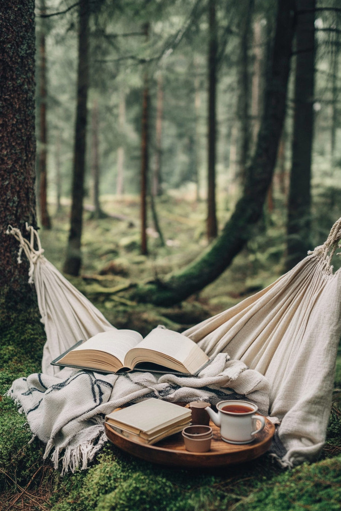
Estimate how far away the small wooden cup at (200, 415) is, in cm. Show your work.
Endpoints: (199, 401), (199, 424)
Physical span: about 10.8 cm
Span in the image = 424 - 401 = 23 px
Focal length: about 380 px
Depth = focal length * physical span / span in the image = 380 * 10.8 / 23 = 178.4 cm
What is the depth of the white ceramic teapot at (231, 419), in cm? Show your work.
Endpoints: (210, 417), (264, 418)
Physical span: about 23.2 cm
Span in the image = sqrt((264 - 210)^2 + (418 - 417)^2) = 54 px
Depth = focal length * physical span / span in the image = 380 * 23.2 / 54 = 163.3 cm
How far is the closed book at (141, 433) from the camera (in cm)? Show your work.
Endpoints: (107, 424), (191, 419)
Physical span: about 37.4 cm
Span in the image = sqrt((191 - 107)^2 + (424 - 419)^2) = 84 px
Depth = focal length * physical span / span in the image = 380 * 37.4 / 84 = 169.2 cm
